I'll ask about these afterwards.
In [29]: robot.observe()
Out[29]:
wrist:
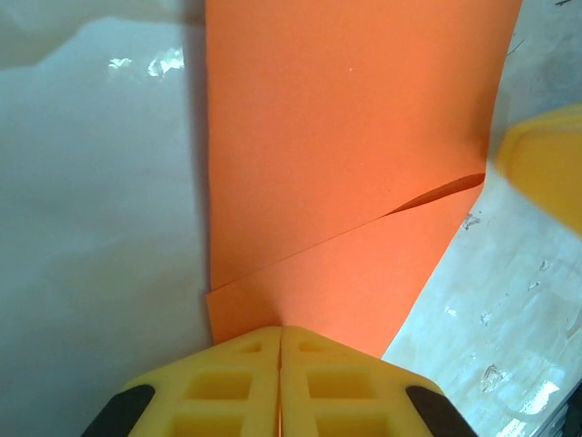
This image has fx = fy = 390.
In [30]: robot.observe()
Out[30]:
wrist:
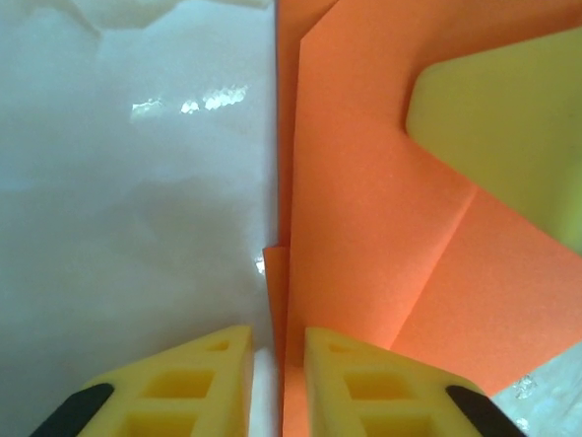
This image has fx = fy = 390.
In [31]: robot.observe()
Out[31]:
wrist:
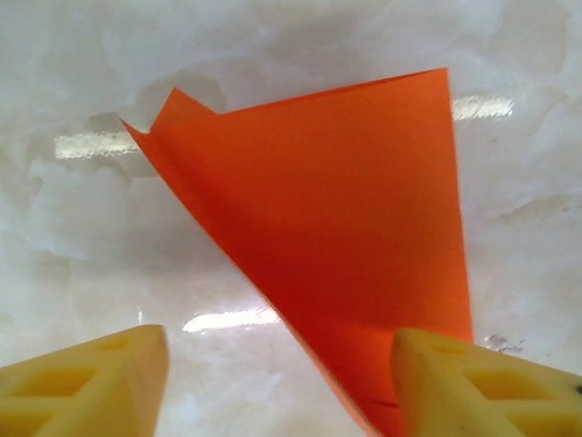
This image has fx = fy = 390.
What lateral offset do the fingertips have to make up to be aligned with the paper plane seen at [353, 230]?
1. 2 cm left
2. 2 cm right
2
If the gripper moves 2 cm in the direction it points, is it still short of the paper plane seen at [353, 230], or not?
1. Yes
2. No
1
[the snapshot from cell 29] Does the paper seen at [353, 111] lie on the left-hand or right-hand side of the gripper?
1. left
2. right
2
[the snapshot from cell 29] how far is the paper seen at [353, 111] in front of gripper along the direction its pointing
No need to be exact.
2 cm
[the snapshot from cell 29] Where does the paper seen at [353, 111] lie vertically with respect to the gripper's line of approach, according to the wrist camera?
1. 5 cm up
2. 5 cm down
1
